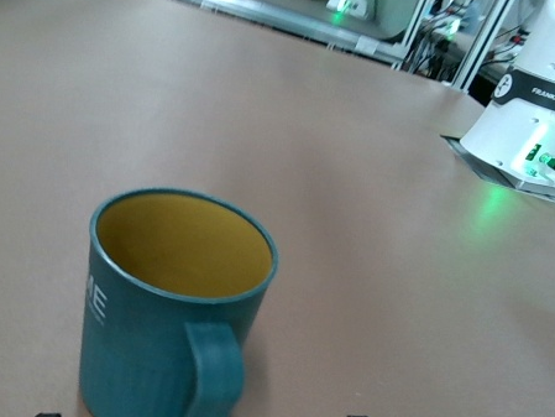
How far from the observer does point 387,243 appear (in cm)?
47.3

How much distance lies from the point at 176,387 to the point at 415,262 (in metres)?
0.314

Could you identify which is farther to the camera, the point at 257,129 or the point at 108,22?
the point at 108,22

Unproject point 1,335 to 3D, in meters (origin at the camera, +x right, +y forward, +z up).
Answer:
(-0.147, 0.238, -0.067)

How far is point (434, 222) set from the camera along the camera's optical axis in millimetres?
556

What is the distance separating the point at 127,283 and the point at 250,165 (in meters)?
0.373

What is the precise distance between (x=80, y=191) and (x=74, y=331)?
157 millimetres

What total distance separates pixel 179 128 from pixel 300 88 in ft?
1.305

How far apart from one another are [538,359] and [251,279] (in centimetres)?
27.8

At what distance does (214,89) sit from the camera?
73.6 cm

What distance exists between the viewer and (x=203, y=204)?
0.232 meters

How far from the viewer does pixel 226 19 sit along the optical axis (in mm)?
1338

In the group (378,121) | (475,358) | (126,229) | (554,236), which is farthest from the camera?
(378,121)

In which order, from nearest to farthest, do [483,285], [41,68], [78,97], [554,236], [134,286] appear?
[134,286], [483,285], [78,97], [41,68], [554,236]

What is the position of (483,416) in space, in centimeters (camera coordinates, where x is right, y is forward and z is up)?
(13.0, 30.4, -13.1)

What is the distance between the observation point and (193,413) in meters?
0.171

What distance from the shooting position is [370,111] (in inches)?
35.97

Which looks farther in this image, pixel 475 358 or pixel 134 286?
pixel 475 358

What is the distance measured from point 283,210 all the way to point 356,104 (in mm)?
524

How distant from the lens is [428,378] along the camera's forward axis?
1.047ft

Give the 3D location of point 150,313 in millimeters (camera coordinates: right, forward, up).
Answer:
(-47, 172, -39)

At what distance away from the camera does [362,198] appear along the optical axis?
550 mm

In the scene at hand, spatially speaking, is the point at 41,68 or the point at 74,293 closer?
the point at 74,293
